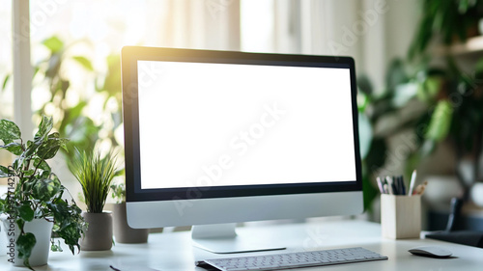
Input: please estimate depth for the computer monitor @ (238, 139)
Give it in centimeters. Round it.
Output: 189 centimeters
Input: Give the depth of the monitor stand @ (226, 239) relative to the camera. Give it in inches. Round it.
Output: 78 inches
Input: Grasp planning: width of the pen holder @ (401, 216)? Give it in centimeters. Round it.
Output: 10 centimeters
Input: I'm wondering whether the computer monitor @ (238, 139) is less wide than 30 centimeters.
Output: no
